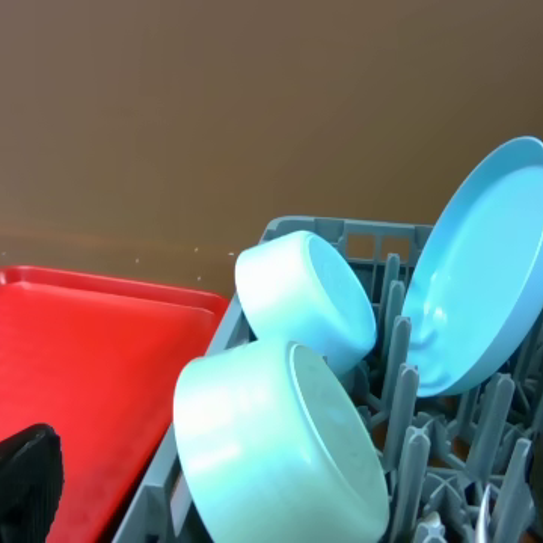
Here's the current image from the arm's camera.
How far off is the red tray located at 53,347 from the hand's fingertips?
a) 39.9 centimeters
b) 59.6 centimeters
c) 89.0 centimeters
a) 39.9 centimeters
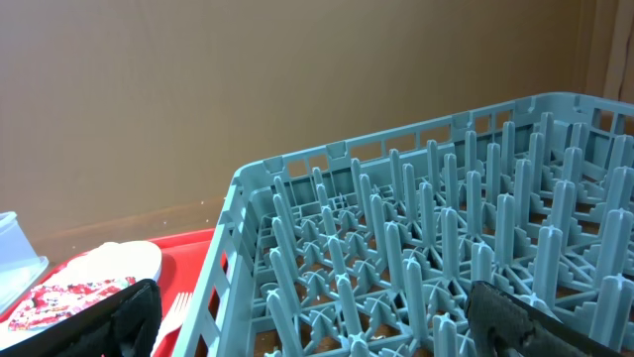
How far off is the white fork located at 174,317 from the hand's fingertips?
a) 32.3 centimeters
b) 65.8 centimeters
a) 32.3 centimeters
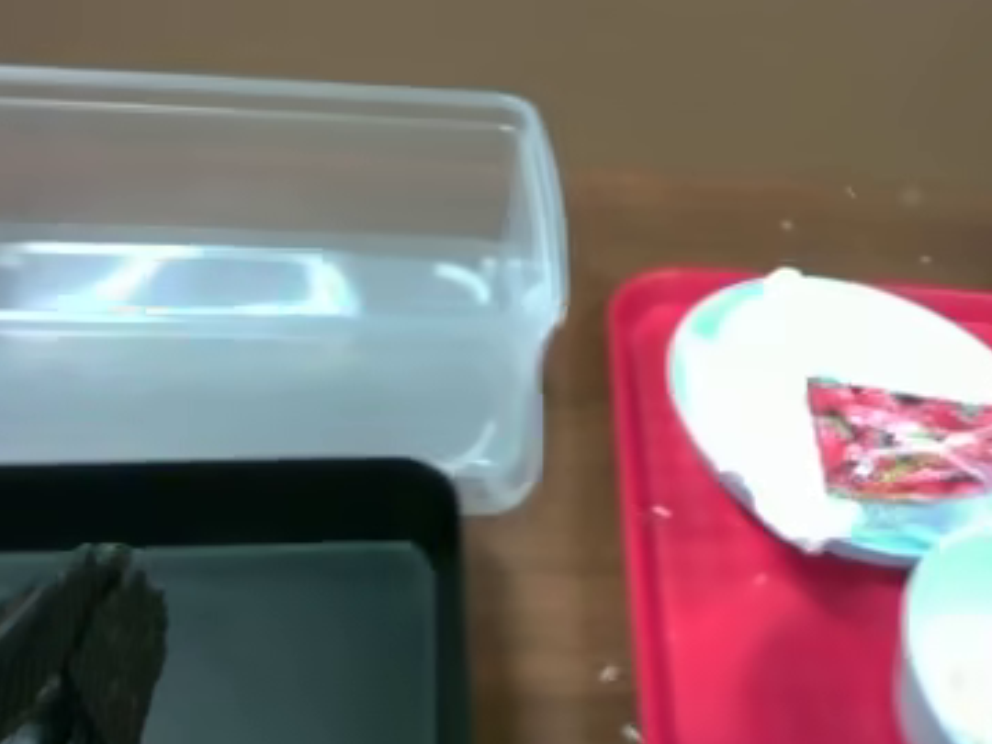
How far off is the red tray located at 767,621 from the hand's fingertips?
a) 28.2 centimeters
b) 53.3 centimeters
a) 28.2 centimeters
